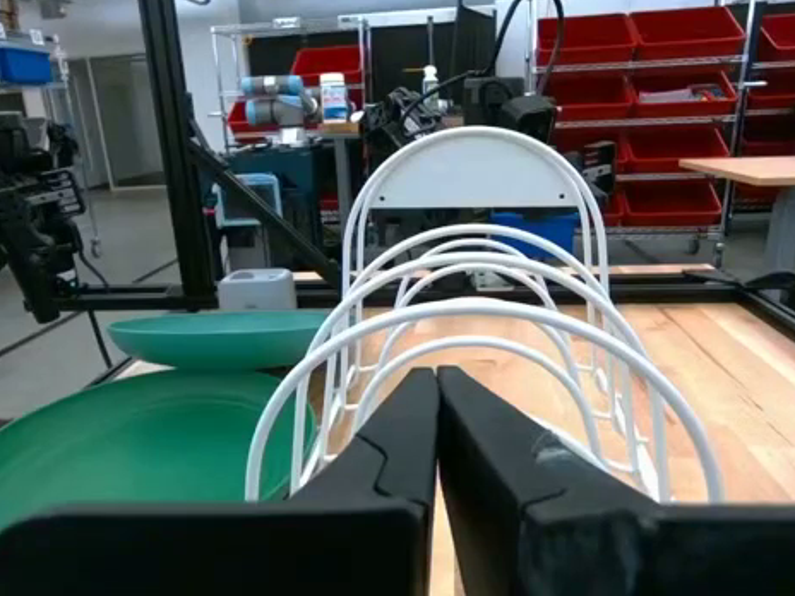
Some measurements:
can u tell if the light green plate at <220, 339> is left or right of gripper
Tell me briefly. Hmm, left.
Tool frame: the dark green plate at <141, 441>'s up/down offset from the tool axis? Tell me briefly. Just 0.227 m down.
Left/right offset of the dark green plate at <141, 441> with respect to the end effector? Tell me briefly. 0.214 m to the left, roughly.
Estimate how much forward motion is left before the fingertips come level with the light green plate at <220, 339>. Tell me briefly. 0.343 m.
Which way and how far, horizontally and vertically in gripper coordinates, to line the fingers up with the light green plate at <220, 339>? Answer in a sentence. The sideways and vertical offset from the gripper's axis to the light green plate at <220, 339> is 0.153 m to the left and 0.155 m down.
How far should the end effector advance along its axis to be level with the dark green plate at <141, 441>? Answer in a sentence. The dark green plate at <141, 441> is 0.295 m ahead.
